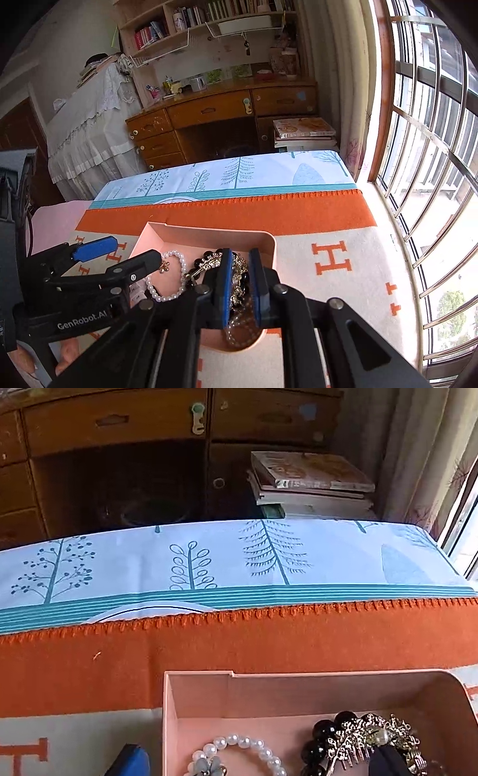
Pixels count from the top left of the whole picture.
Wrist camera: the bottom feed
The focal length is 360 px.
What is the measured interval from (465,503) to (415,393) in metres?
0.335

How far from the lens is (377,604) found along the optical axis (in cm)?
29.3

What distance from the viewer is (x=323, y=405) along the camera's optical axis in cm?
86.4

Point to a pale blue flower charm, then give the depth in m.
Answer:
[211,775], 0.169 m

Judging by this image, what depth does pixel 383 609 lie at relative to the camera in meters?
0.290

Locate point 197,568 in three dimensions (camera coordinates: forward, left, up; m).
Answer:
(0.315, 0.037, 0.013)

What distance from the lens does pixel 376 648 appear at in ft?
0.843

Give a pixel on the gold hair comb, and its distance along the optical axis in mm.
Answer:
[363,736], 182 mm

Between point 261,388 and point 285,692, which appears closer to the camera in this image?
point 285,692

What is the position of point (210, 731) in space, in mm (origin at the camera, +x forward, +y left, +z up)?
(195, 17, -87)

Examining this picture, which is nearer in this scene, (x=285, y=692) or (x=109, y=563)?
(x=285, y=692)

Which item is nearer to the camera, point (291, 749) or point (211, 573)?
point (291, 749)

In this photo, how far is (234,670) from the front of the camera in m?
0.234

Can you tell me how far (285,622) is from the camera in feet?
0.881

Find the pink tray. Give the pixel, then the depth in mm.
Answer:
(316, 681), 182 mm

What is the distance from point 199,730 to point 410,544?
0.322 m

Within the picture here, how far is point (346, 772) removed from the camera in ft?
0.562

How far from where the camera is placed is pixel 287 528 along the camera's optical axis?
14.82 inches

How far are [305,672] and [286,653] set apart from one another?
0.019m

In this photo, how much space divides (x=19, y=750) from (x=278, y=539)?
0.295m

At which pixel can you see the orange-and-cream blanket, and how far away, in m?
(12, 683), 0.212 m
